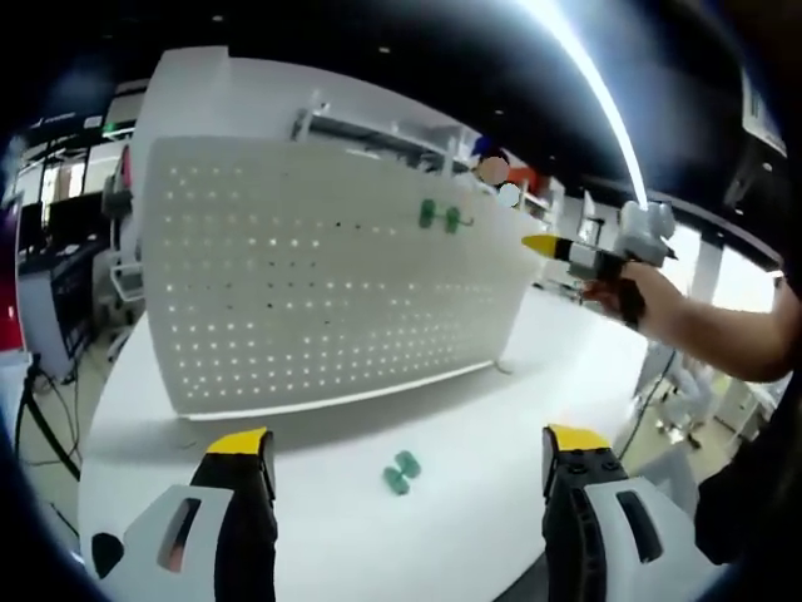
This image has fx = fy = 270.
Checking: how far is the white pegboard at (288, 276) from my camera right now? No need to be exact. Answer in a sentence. In this image, the depth of the white pegboard at (288, 276) is roughly 29 cm.
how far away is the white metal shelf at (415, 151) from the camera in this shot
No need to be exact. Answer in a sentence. From the lens, the white metal shelf at (415, 151) is about 257 cm away.
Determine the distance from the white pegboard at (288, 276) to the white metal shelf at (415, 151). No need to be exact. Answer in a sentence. The white metal shelf at (415, 151) lies at a distance from the white pegboard at (288, 276) of about 283 cm.
